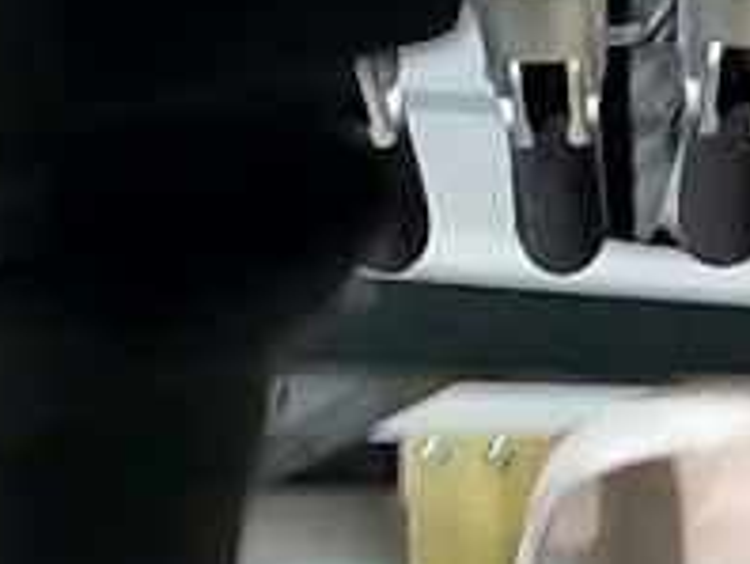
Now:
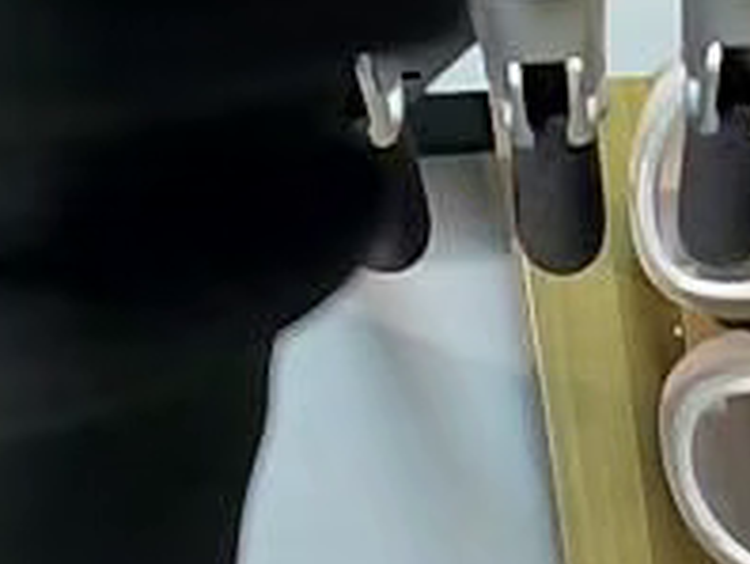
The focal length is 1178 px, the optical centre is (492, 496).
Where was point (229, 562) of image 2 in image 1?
on the gripper
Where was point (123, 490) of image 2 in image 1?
on the gripper
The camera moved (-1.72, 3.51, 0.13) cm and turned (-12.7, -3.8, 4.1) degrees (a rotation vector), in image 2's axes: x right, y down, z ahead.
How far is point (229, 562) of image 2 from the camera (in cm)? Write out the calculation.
In image 1: it moves with the camera, so can't triangulate
Depth by eye ≈ 6.8 cm
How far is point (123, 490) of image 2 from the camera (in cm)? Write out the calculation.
In image 1: it moves with the camera, so can't triangulate
Depth by eye ≈ 5.6 cm
